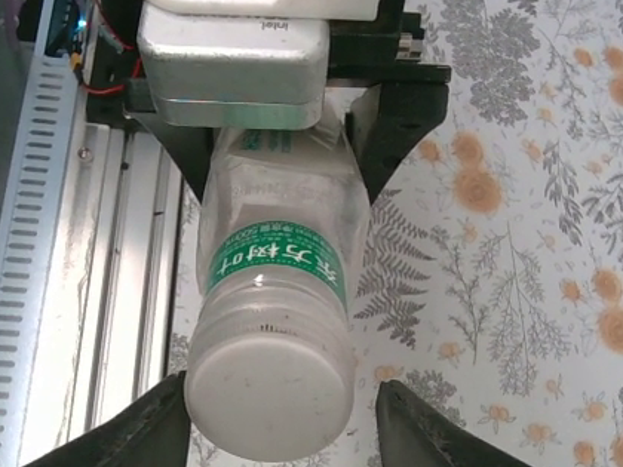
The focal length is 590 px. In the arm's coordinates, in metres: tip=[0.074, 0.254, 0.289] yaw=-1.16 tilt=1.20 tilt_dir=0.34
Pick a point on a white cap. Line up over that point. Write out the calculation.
White cap: pixel (258, 386)
Where the gripper would land: (283, 391)
Gap right in the picture ~ -0.009 m
Gap up in the picture ~ -0.003 m
Picture right, in the arm's axes = (cos(yaw), sin(yaw)) = (cos(-1.16), sin(-1.16)) = (0.399, -0.917)
Picture up, in the arm's axes = (-sin(yaw), cos(yaw)) = (0.917, 0.399)
Move = gap right * picture right + gap up * picture up = -0.009 * (0.399, -0.917) + (-0.003) * (0.917, 0.399) = (-0.006, 0.007) m
Target = tip + move = (0.074, 0.254) + (-0.006, 0.007) = (0.068, 0.261) m
Length of the move = sqrt((-0.006)**2 + 0.007**2) = 0.009 m
Lined up to begin with (within 0.02 m)? 0.009 < 0.02, so yes
